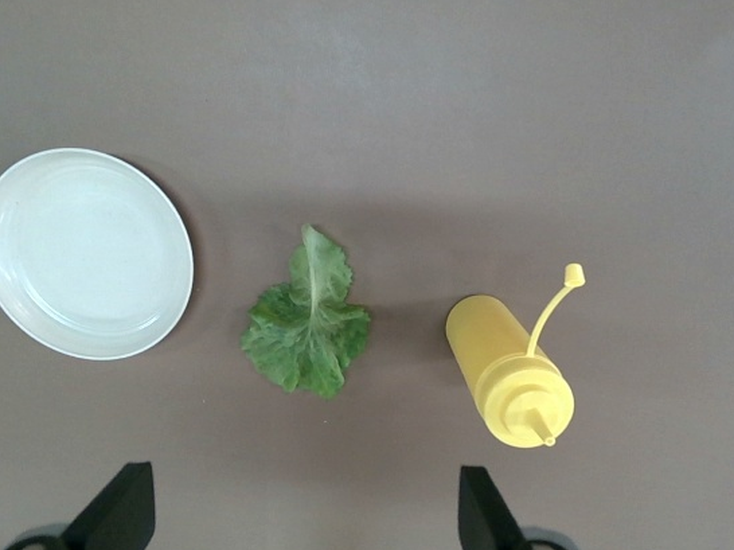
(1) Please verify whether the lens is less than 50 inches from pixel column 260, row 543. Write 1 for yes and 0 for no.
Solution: 1
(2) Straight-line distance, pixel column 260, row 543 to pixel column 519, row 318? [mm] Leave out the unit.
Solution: 384
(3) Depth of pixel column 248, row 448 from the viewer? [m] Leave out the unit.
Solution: 0.545
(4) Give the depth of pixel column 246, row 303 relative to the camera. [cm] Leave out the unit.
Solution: 50.3
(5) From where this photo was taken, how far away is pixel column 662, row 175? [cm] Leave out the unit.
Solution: 47.5
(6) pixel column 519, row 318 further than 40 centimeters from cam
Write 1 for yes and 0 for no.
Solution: 1
